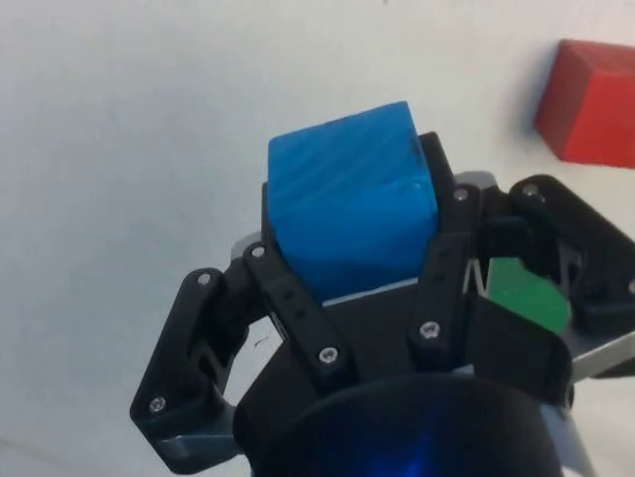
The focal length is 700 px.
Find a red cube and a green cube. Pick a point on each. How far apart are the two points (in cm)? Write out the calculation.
Red cube: at (590, 104), depth ≈ 35.4 cm
Green cube: at (528, 294), depth ≈ 42.4 cm
Gap in the image plane ≈ 9.6 cm
Depth gap = 42.4 − 35.4 = 7.0 cm
Straight-line distance = √(gap in the image plane² + depth gap²) = √(9.6² + 7.0²) = 11.9 cm
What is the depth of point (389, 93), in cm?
40.3
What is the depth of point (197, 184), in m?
0.442
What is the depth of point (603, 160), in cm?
37.3
